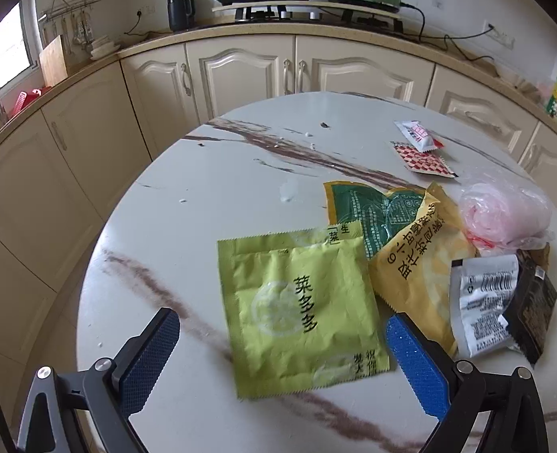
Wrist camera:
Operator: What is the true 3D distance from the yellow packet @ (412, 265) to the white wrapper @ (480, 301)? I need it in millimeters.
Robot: 49 mm
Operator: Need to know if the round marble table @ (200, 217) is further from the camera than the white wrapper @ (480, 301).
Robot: yep
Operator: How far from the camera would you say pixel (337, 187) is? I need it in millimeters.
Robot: 172 mm
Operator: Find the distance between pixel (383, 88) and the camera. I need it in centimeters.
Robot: 58.6 cm
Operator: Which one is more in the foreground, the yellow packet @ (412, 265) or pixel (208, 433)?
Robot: pixel (208, 433)
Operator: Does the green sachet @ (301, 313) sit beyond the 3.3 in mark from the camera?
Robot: yep
